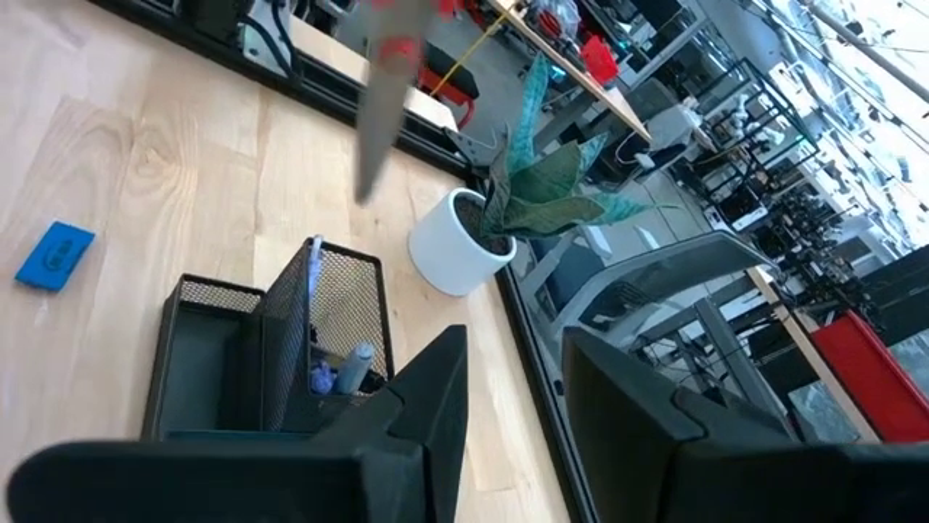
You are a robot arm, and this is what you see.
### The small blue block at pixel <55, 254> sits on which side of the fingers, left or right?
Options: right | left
left

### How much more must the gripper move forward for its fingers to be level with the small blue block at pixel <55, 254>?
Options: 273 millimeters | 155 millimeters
155 millimeters

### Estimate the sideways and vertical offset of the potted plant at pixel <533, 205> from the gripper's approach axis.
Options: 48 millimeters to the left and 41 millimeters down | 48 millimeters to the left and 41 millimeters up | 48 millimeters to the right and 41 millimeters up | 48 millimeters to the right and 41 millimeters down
48 millimeters to the right and 41 millimeters down

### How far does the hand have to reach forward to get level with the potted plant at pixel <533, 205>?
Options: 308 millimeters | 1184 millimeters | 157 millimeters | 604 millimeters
308 millimeters

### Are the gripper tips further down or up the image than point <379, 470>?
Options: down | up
up

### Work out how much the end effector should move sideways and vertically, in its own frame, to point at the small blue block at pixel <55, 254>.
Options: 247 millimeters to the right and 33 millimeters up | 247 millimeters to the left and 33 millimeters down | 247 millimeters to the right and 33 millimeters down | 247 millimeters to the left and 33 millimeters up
247 millimeters to the left and 33 millimeters down

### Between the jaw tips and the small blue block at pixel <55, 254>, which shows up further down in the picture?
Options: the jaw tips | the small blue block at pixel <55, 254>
the jaw tips

